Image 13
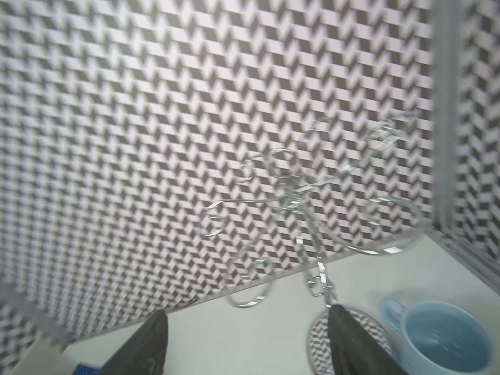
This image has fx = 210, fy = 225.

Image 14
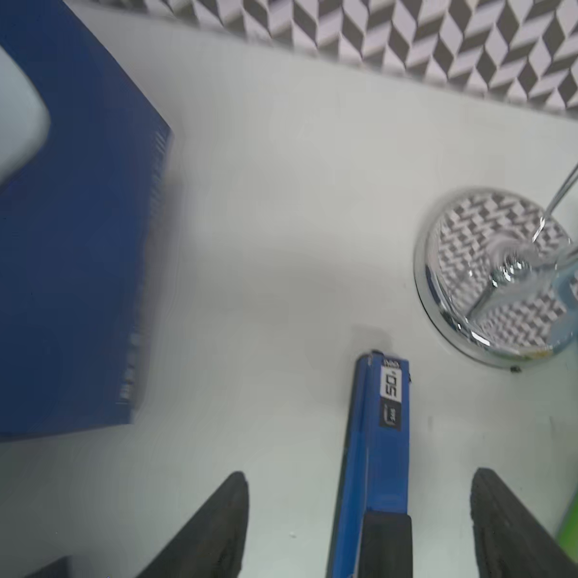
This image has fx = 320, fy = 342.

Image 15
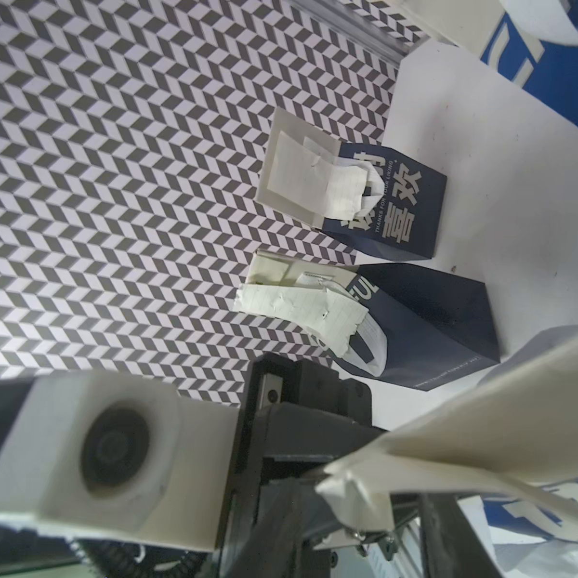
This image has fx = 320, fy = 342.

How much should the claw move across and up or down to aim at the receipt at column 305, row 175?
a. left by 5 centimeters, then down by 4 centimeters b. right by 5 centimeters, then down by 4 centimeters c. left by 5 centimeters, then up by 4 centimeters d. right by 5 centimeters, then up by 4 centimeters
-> c.
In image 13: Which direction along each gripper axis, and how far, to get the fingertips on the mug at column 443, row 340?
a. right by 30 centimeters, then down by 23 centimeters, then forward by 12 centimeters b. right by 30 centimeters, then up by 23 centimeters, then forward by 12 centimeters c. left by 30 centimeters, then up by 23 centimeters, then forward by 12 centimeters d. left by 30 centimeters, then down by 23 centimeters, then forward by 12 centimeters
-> a.
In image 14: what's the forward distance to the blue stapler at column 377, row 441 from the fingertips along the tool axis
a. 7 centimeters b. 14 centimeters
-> a.
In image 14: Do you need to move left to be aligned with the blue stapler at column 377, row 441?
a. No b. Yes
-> a.
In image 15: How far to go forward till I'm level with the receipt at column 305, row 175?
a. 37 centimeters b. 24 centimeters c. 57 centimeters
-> a.
